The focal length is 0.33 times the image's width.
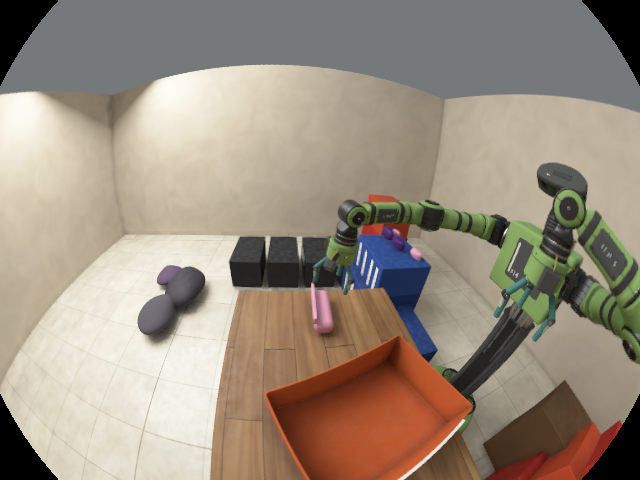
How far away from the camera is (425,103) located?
2.443m

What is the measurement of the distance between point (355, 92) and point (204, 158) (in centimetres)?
218.4

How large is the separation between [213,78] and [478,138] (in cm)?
346.3

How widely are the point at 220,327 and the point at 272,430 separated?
54.26 inches

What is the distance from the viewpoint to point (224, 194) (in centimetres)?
270.1

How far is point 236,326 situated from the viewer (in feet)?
2.011

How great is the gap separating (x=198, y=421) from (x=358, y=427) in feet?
3.618

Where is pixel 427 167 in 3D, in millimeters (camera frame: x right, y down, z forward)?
(1670, -1127, 2906)

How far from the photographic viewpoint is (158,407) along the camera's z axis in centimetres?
76.0

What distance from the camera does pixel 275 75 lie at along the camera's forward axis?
2.094 meters

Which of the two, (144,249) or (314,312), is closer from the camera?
(314,312)

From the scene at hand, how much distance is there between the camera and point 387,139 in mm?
2657

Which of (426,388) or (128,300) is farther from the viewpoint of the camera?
(128,300)

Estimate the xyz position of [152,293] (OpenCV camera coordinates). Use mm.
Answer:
(-1701, 543, 1659)

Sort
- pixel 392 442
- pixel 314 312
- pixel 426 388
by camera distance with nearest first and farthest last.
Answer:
pixel 392 442 < pixel 426 388 < pixel 314 312

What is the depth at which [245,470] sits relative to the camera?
0.765 feet

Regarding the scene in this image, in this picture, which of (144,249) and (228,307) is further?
(144,249)

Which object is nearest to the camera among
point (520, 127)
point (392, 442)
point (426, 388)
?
point (392, 442)

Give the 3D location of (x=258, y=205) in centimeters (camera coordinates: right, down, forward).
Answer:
(-85.0, -47.7, 284.7)

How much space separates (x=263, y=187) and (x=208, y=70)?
6.094ft

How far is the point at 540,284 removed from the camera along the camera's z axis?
0.193 metres

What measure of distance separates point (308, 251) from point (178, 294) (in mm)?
1311

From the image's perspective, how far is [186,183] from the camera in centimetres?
253.1
